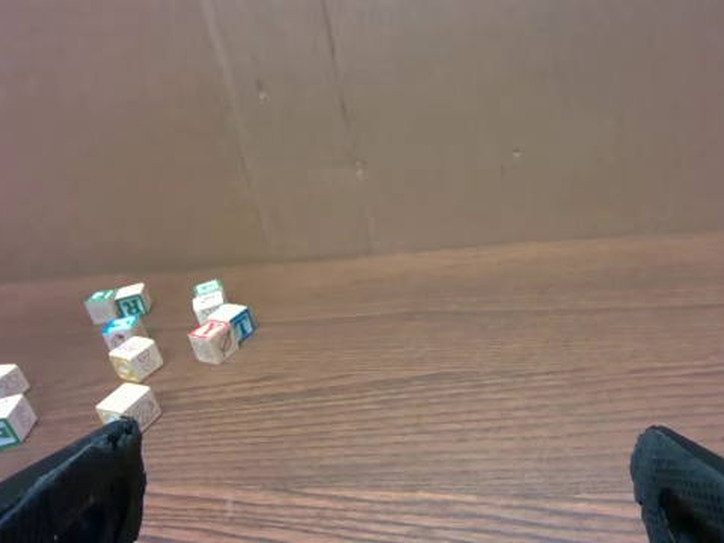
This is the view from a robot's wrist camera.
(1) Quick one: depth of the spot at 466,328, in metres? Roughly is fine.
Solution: ~0.45m
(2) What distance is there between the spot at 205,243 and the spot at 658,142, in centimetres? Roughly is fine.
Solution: ~60cm
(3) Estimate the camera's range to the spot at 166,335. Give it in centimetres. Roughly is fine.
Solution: ~56cm
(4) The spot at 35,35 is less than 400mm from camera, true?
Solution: no
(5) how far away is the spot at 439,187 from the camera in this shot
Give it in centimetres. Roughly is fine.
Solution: ~60cm
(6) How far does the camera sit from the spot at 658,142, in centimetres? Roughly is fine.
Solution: ~51cm
